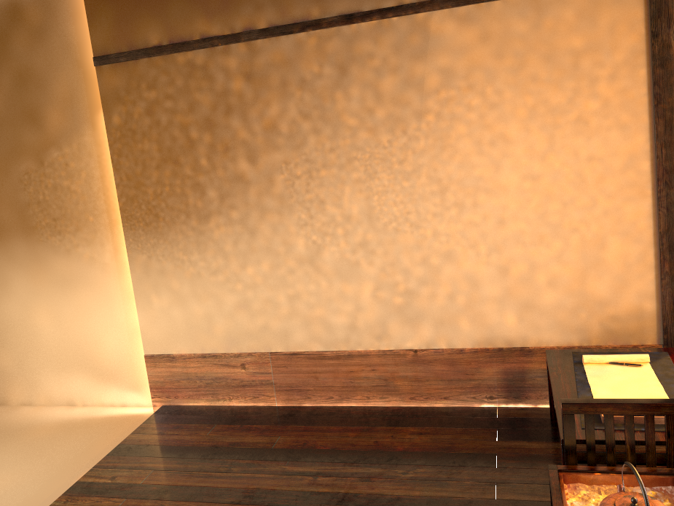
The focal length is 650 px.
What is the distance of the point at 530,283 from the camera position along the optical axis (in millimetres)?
3215

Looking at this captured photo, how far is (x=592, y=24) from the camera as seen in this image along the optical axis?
2.89 m

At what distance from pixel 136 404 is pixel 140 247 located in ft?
3.36

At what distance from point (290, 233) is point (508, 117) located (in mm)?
1263

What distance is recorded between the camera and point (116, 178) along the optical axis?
12.0 feet

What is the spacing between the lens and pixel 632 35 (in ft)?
9.39

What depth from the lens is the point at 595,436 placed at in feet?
7.65

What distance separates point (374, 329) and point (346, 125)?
1082 mm

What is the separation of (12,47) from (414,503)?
3282 millimetres

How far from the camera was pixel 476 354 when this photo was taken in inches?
132

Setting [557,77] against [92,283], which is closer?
[557,77]

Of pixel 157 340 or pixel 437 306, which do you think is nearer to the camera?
pixel 437 306

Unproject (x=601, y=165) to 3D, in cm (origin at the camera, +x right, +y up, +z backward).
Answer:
(123, 41, -301)

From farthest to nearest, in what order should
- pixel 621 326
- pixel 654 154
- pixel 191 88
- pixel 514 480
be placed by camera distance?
pixel 191 88, pixel 621 326, pixel 654 154, pixel 514 480

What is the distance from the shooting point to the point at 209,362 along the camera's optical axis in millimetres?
3751

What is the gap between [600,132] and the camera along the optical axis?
9.79 feet

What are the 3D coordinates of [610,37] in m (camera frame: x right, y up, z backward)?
(1.23, 0.97, -2.89)

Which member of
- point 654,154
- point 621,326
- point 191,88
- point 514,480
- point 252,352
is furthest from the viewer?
point 252,352

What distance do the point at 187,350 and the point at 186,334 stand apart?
0.10 m

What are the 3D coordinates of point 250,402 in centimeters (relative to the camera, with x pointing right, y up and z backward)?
(-50, -86, -374)

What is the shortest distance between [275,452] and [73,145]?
2104 millimetres

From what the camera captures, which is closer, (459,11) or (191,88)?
(459,11)

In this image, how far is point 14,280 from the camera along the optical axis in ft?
13.2
